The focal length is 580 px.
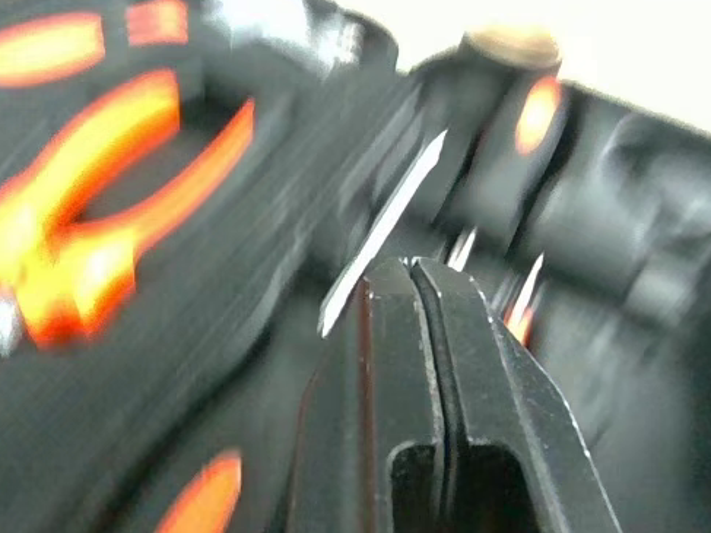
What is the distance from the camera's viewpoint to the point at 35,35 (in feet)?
0.623

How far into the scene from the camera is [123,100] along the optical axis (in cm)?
17.4

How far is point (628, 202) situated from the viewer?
0.183 meters

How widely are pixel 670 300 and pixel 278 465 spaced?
12.7 cm

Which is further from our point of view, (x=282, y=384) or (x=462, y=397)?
(x=282, y=384)

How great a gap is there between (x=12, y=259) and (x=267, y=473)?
0.076 meters

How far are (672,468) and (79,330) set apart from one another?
143 mm

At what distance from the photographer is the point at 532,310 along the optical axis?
5.90 inches

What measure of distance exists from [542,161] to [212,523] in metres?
0.148

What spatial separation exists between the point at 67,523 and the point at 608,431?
0.123 metres

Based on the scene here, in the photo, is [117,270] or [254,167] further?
[254,167]

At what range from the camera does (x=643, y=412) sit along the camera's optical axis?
0.497 feet

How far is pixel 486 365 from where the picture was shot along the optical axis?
6.6 centimetres

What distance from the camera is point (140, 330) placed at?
0.121 metres

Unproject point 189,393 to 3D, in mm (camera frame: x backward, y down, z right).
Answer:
(-116, 25, -33)

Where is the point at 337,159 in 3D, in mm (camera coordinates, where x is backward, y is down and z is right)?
(-172, -32, -5)

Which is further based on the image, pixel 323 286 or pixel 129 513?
pixel 323 286

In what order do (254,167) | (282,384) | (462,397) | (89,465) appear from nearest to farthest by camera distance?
(462,397) < (89,465) < (282,384) < (254,167)

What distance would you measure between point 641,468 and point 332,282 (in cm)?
9.0

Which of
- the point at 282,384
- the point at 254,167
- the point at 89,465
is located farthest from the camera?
the point at 254,167

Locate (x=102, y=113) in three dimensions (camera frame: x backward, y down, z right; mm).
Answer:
(-168, -45, -74)

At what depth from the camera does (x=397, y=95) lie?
0.201 m

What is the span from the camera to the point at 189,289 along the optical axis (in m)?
0.129
